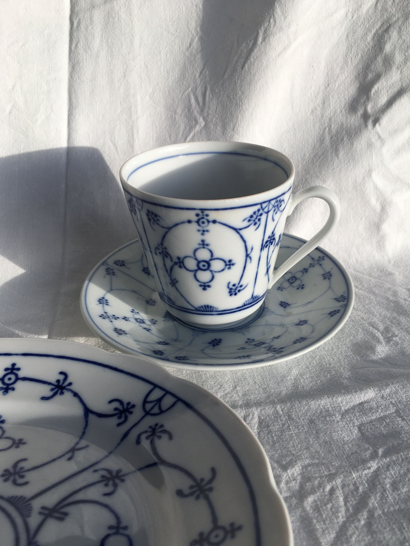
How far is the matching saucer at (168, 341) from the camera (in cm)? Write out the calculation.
Opposite edges: (80, 300), (351, 310)
Real size ≈ 14.8 cm
Apparent size = sqrt((351 - 80)^2 + (310 - 300)^2) = 271 px
Focal length ≈ 510 px
Distance = focal length * real size / apparent size = 510 * 14.8 / 271 = 27.9 cm
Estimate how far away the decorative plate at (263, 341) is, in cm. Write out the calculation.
Opposite edges: (79, 301), (349, 313)
Real size ≈ 14.8 cm
Apparent size = sqrt((349 - 79)^2 + (313 - 301)^2) = 270 px
Distance = focal length * real size / apparent size = 510 * 14.8 / 270 = 28.0 cm
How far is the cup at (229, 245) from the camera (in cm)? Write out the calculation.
Opposite edges: (127, 206), (339, 206)
Real size ≈ 10.8 cm
Apparent size = 339 - 127 = 212 px
Distance = focal length * real size / apparent size = 510 * 10.8 / 212 = 26.0 cm
